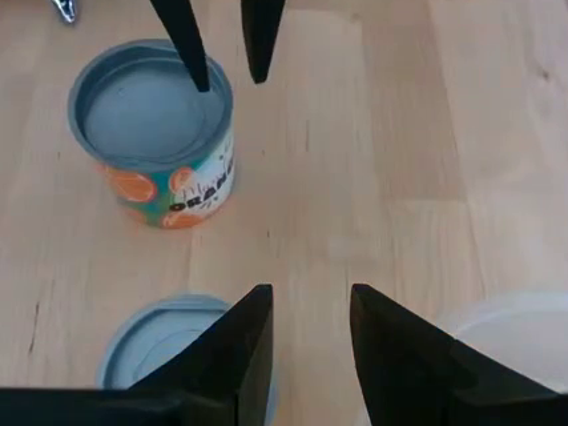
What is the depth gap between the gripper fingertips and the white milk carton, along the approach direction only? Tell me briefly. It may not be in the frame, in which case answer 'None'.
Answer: None
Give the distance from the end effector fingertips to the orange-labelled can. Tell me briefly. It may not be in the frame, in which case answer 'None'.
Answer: The separation between the fingertips and the orange-labelled can measures 9.9 cm.
